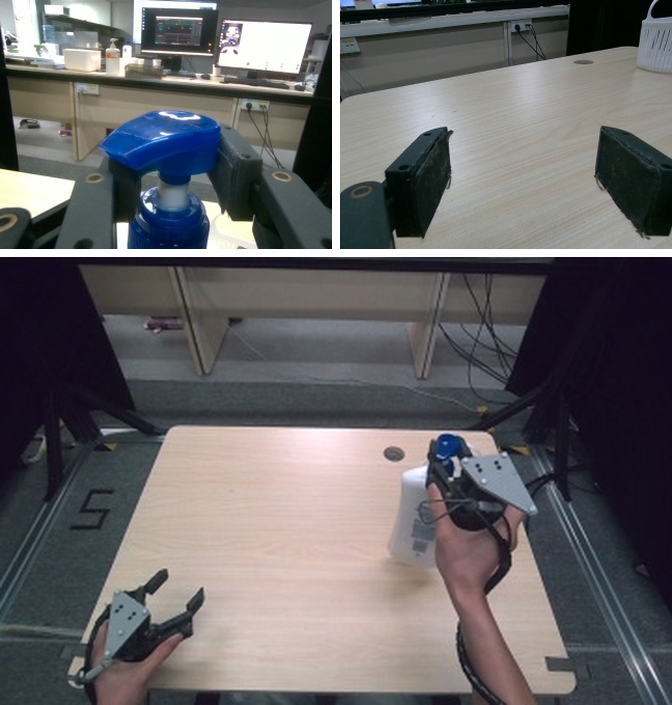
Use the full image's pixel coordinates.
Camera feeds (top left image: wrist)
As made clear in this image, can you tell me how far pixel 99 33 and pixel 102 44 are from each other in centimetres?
21.3

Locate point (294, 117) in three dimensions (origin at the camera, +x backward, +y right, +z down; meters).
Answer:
(-1.513, 0.838, -0.044)

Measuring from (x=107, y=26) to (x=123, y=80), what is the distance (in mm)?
4073

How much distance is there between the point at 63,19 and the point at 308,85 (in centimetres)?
483.3

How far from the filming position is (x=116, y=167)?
78 millimetres

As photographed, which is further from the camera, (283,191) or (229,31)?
(229,31)

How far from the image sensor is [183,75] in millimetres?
1749

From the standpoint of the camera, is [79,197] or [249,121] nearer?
[79,197]

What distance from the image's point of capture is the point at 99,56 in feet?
5.57

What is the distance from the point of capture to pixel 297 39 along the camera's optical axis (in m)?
1.61

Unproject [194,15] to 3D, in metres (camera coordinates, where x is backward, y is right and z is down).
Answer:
(-1.746, 0.218, -0.844)

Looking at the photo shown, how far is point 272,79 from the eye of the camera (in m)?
1.77

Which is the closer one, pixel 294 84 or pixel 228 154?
pixel 228 154

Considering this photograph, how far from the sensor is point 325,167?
119.5 centimetres

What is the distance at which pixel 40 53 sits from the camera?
1.78 metres

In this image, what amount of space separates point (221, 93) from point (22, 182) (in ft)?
2.80

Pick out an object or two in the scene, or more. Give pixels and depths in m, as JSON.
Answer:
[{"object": "bottle", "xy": [169, 220], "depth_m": 0.087}]

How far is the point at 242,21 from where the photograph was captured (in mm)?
1651
